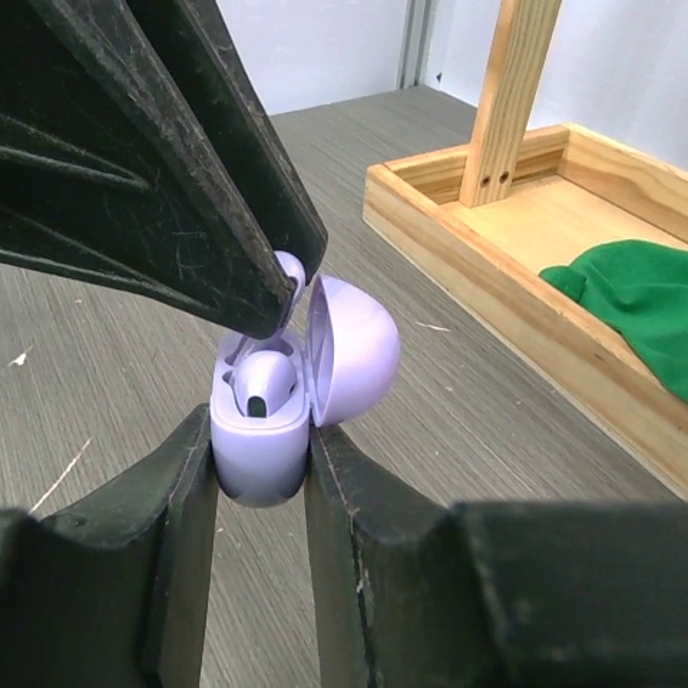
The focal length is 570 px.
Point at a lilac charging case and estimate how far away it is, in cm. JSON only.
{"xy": [344, 361], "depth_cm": 10.5}
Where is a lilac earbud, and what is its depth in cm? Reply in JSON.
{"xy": [265, 380], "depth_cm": 11.1}
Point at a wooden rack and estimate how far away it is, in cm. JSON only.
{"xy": [498, 208], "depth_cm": 51.6}
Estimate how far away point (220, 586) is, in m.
0.268
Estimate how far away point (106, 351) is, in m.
0.392
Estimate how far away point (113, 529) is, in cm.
6.9
